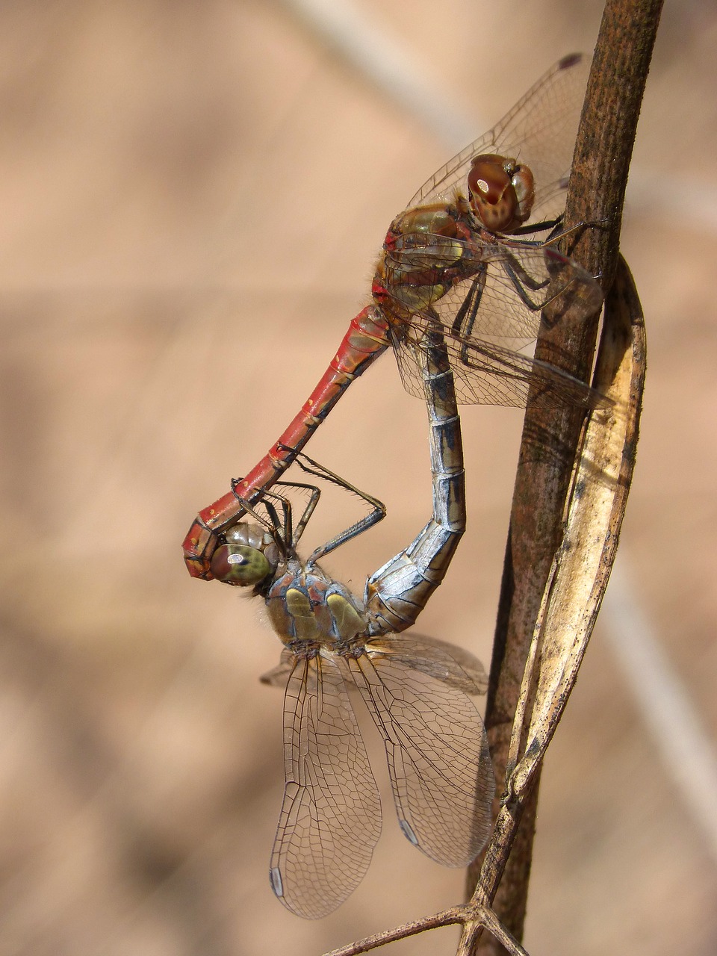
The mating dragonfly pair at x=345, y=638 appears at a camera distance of 8.5 cm.
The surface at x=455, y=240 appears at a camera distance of 7.8 cm.
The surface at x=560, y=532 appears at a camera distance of 6.1 cm.
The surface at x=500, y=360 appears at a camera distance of 7.5 cm.
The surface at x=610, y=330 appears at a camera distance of 6.1 cm.
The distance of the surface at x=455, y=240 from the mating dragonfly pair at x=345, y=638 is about 3.6 cm.
